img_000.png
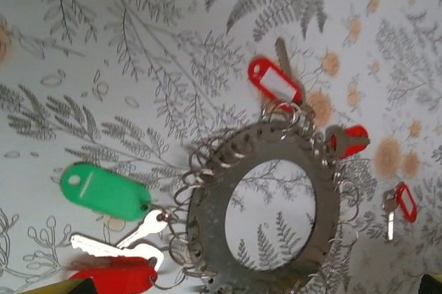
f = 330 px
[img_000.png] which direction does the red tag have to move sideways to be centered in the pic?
right

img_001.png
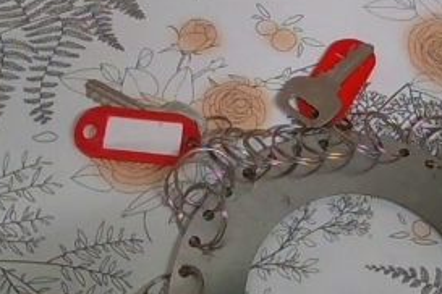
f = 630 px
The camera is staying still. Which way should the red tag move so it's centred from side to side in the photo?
left

